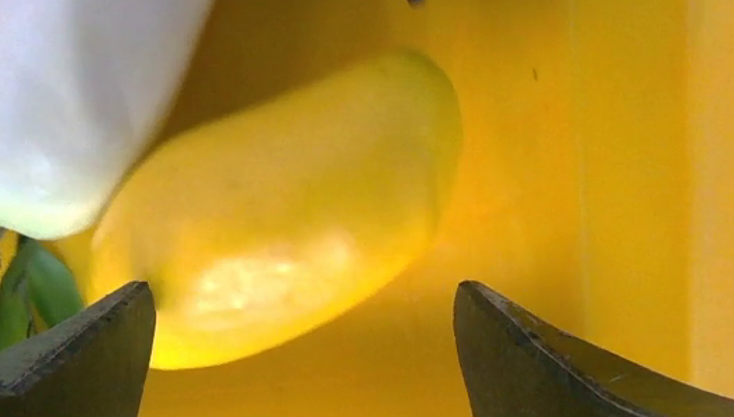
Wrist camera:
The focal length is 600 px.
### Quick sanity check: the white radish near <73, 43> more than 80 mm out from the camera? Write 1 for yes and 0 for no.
1

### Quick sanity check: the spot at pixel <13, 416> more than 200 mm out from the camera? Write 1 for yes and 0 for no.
0

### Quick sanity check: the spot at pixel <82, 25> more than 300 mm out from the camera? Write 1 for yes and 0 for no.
0

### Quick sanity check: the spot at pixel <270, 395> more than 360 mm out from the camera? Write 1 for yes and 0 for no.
0

